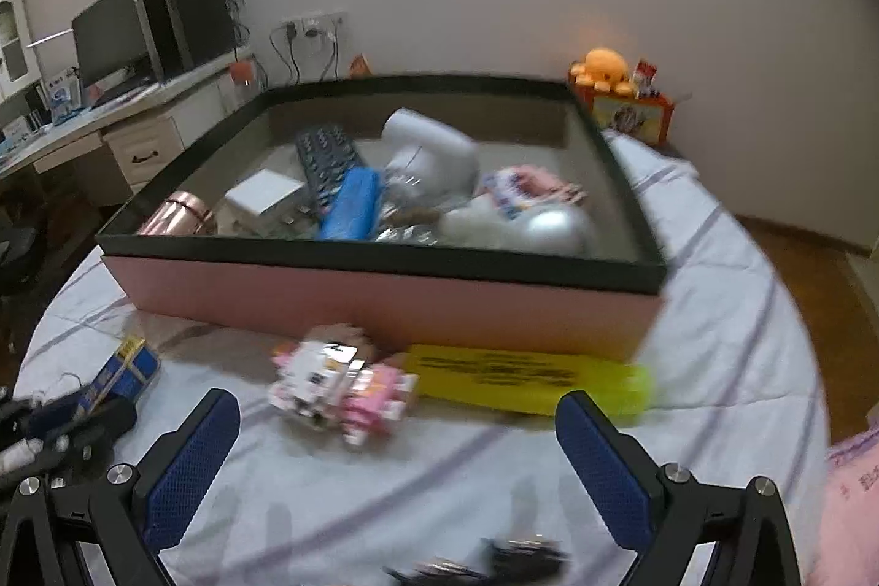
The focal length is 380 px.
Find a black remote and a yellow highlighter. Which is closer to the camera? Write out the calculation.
Black remote: pixel (325, 150), depth ≈ 26.6 cm
Yellow highlighter: pixel (526, 382), depth ≈ 13.0 cm
Compare the depths: 13.0 < 26.6
Closer: yellow highlighter
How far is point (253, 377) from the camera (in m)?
0.158
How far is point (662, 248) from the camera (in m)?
0.110
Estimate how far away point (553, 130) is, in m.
0.273
